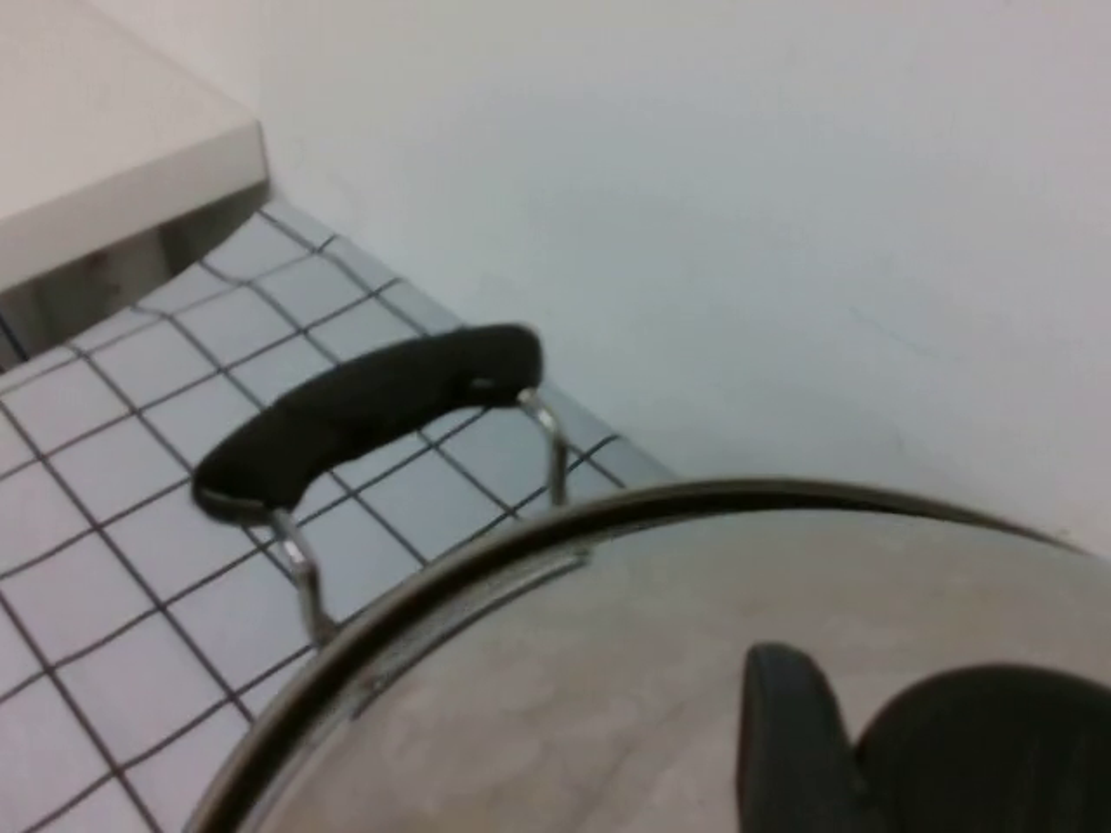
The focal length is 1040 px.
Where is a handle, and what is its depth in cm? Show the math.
Position in the image: (384, 394)
Opposite edges: (193, 496), (533, 335)
Span in pixels = √((533 - 193)² + (496 - 335)²) = 376 px
Real span ≈ 7.7 cm
Distance from the camera = focal length · real span / span in pixels = 1040 · 7.7 / 376 = 21.3 cm
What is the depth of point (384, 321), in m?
0.493
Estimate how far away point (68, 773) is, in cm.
33.0
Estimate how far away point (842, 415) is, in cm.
34.3
